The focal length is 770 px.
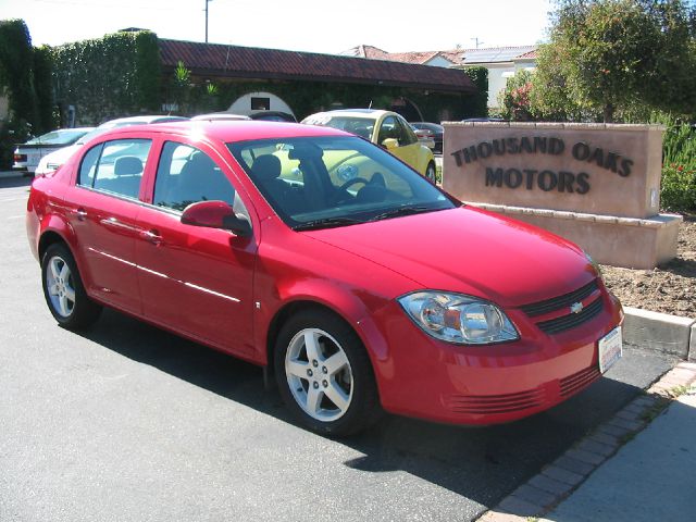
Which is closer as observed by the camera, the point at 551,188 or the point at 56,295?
the point at 56,295

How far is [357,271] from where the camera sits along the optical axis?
386 cm

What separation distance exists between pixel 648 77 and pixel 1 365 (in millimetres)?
13919

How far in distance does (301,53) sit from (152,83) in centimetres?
804

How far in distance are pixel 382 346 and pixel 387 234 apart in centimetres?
75

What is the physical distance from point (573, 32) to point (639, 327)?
11.4 m

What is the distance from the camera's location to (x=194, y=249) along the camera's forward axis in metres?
4.60

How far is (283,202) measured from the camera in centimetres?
446

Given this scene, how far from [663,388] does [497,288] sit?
1.79 metres

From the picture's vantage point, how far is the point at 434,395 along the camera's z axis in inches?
142

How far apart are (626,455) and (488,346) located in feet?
3.42

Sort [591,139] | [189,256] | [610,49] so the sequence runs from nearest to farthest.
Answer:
[189,256] → [591,139] → [610,49]

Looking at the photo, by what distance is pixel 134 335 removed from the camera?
5977 millimetres

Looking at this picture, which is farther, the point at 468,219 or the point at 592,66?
the point at 592,66

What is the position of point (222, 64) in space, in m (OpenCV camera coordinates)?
(-5.00, -7.82, 30.52)

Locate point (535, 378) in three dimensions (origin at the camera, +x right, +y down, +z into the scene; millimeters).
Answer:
(884, 556, 3611)

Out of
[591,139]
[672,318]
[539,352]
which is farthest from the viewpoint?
[591,139]

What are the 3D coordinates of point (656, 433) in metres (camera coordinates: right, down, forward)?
(1.68, 0.94, 4.18)

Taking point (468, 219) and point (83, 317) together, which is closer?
point (468, 219)

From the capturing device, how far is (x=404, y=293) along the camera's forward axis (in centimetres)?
369

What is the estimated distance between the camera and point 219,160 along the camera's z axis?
15.3 feet

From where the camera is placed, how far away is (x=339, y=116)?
13.2 meters

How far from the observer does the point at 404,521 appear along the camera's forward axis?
3.30m
